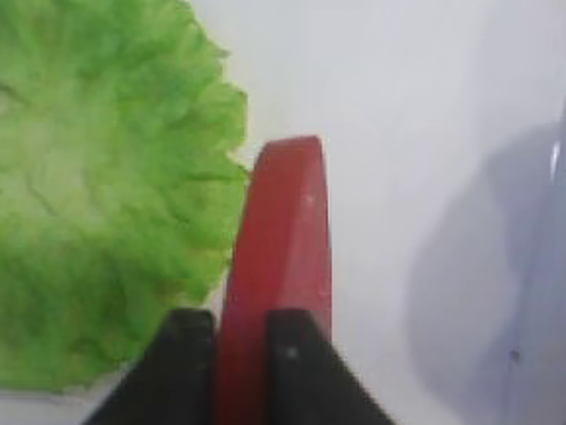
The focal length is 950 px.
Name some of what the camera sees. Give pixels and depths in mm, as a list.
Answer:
- frilly lettuce [28, 246]: 250 mm
- red tomato slice [283, 240]: 129 mm

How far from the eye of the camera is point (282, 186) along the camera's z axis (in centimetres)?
13.7

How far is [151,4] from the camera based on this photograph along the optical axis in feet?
0.845

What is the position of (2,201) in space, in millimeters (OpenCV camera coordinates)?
(-74, -3, 251)

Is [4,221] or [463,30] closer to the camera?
[4,221]

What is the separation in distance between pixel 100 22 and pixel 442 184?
4.36 inches

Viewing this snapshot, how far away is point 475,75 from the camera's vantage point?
0.291 m

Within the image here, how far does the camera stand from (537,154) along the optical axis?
291mm

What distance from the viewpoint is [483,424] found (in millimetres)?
282

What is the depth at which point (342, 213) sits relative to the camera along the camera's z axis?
282 mm

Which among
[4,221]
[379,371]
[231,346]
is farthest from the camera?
[379,371]

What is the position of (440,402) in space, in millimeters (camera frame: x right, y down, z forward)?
(46, 55, 282)

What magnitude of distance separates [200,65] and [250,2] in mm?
37

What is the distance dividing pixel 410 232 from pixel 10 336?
118mm

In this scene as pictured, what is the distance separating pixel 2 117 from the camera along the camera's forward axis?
0.253 meters

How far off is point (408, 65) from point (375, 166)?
0.033 m

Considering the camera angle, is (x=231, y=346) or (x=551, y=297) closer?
(x=231, y=346)

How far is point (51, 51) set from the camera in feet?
0.837
